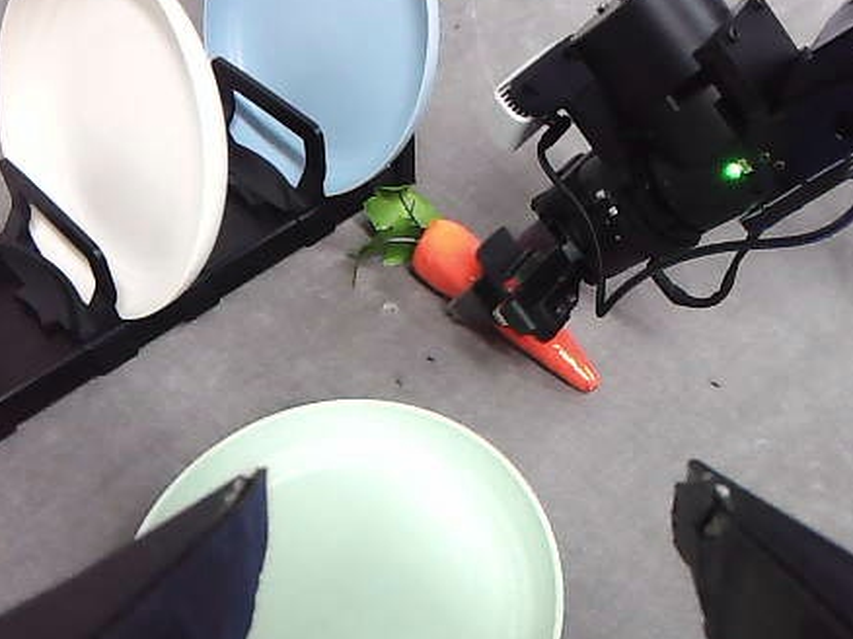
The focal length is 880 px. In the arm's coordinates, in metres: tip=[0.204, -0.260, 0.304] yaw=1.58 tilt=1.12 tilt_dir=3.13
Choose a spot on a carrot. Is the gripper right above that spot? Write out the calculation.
Carrot: pixel (446, 254)
Spot straight below the gripper: below the picture
Gap right in the picture ≈ -0.007 m
Gap up in the picture ≈ 0.311 m
Picture right, in the arm's axes = (cos(yaw), sin(yaw)) = (cos(1.58), sin(1.58)) = (-0.009, 1.000)
Picture up, in the arm's axes = (-sin(yaw), cos(yaw)) = (-1.000, -0.009)
Move = gap right · picture right + gap up · picture up = -0.007 · (-0.009, 1.000) + 0.311 · (-1.000, -0.009) = (-0.311, -0.010) m
Goal = tip + move = (0.204, -0.260) + (-0.311, -0.010) = (-0.107, -0.270) m
Distance to move = √((-0.311)² + (-0.010)²) = 0.311 m
Lined up (within 0.02 m)? 0.311 ≥ 0.02, so no
